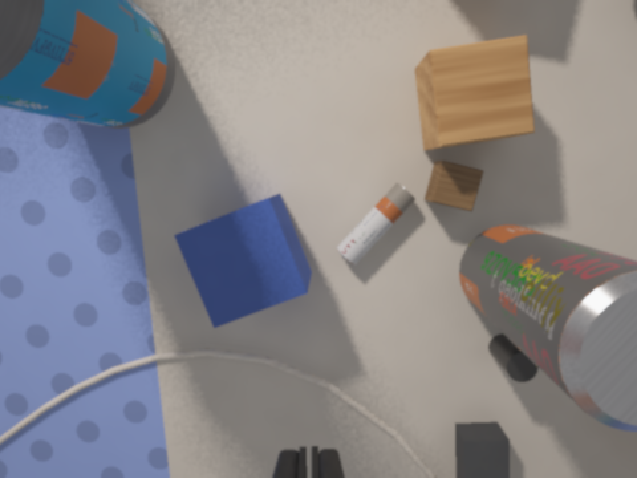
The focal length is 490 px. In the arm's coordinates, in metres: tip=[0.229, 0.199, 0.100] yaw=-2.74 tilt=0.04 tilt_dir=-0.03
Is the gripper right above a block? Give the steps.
Block: at (246, 260)
Going straight down, the gripper lands at: (324, 277)
Gap right in the image ≈ -0.036 m
Gap up in the image ≈ 0.020 m
Image right, in the arm's axes = (cos(yaw), sin(yaw)) = (cos(-2.74), sin(-2.74)) = (-0.920, -0.391)
Image up, in the arm's axes = (-sin(yaw), cos(yaw)) = (0.391, -0.920)
Move = gap right × image right + gap up × image up = -0.036 × (-0.920, -0.391) + 0.020 × (0.391, -0.920) = (0.041, -0.004) m
Target = tip + move = (0.229, 0.199) + (0.041, -0.004) = (0.270, 0.195) m
Length of the move = √(0.041² + (-0.004)²) = 0.041 m
Lined up (within 0.02 m)? 0.041 ≥ 0.02, so no
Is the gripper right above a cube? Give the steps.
Cube: at (454, 185)
Going straight down, the gripper lands at: (324, 277)
Gap right in the image ≈ 0.070 m
Gap up in the image ≈ 0.054 m
Image right, in the arm's axes = (cos(yaw), sin(yaw)) = (cos(-2.74), sin(-2.74)) = (-0.920, -0.391)
Image up, in the arm's axes = (-sin(yaw), cos(yaw)) = (0.391, -0.920)
Move = gap right × image right + gap up × image up = 0.070 × (-0.920, -0.391) + 0.054 × (0.391, -0.920) = (-0.043, -0.077) m
Target = tip + move = (0.229, 0.199) + (-0.043, -0.077) = (0.186, 0.122) m
Length of the move = √((-0.043)² + (-0.077)²) = 0.088 m
Lined up (within 0.02 m)? 0.088 ≥ 0.02, so no
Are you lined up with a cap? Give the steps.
Cap: at (511, 359)
Going straight down, the gripper lands at: (324, 277)
Gap right in the image ≈ 0.099 m
Gap up in the image ≈ -0.038 m
Image right, in the arm's axes = (cos(yaw), sin(yaw)) = (cos(-2.74), sin(-2.74)) = (-0.920, -0.391)
Image up, in the arm's axes = (-sin(yaw), cos(yaw)) = (0.391, -0.920)
Move = gap right × image right + gap up × image up = 0.099 × (-0.920, -0.391) + (-0.038) × (0.391, -0.920) = (-0.106, -0.004) m
Target = tip + move = (0.229, 0.199) + (-0.106, -0.004) = (0.123, 0.195) m
Length of the move = √((-0.106)² + (-0.004)²) = 0.106 m
Lined up (within 0.02 m)? 0.106 ≥ 0.02, so no
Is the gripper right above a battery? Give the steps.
Battery: at (376, 223)
Going straight down, the gripper lands at: (324, 277)
Gap right in the image ≈ 0.029 m
Gap up in the image ≈ 0.033 m
Image right, in the arm's axes = (cos(yaw), sin(yaw)) = (cos(-2.74), sin(-2.74)) = (-0.920, -0.391)
Image up, in the arm's axes = (-sin(yaw), cos(yaw)) = (0.391, -0.920)
Move = gap right × image right + gap up × image up = 0.029 × (-0.920, -0.391) + 0.033 × (0.391, -0.920) = (-0.014, -0.042) m
Target = tip + move = (0.229, 0.199) + (-0.014, -0.042) = (0.215, 0.157) m
Length of the move = √((-0.014)² + (-0.042)²) = 0.044 m
Lined up (within 0.02 m)? 0.044 ≥ 0.02, so no
